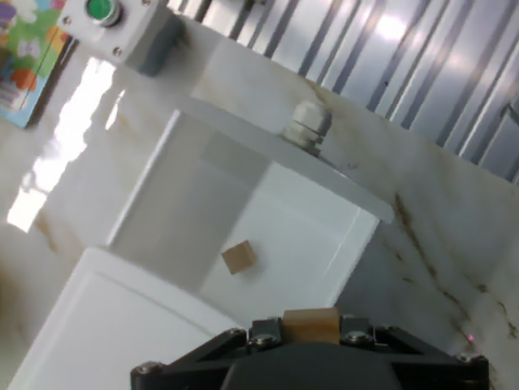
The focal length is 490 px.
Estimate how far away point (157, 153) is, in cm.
32.0
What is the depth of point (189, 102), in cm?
31.9
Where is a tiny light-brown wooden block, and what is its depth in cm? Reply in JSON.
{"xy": [240, 256], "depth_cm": 39.2}
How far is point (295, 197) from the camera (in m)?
0.399
